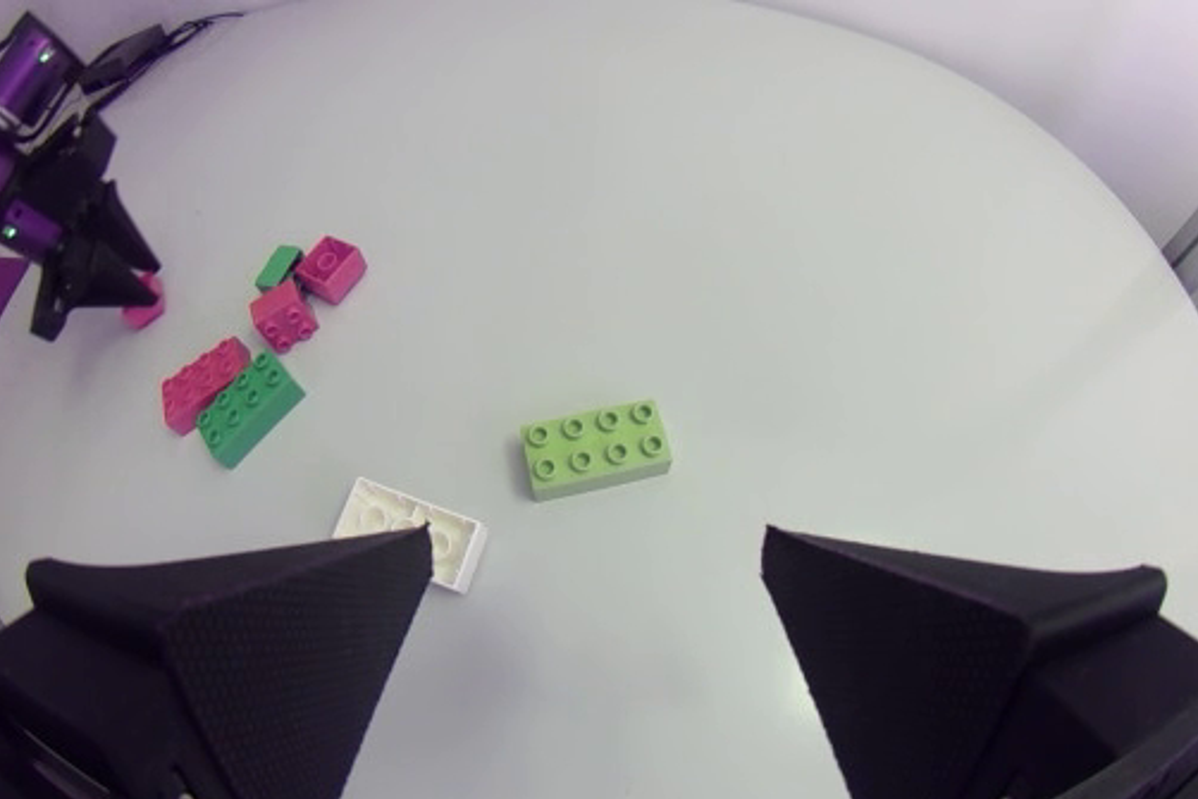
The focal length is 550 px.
(1) To keep the white rectangular brick seen at (375, 509) from colliding with the lime green eight-stud brick seen at (604, 449), which sideways direction in the image should it not be moved, right or left?
Solution: right
(2) In the horizontal range covered by the lime green eight-stud brick seen at (604, 449) and the white rectangular brick seen at (375, 509), is the white rectangular brick seen at (375, 509) at the right or left end?
Solution: left
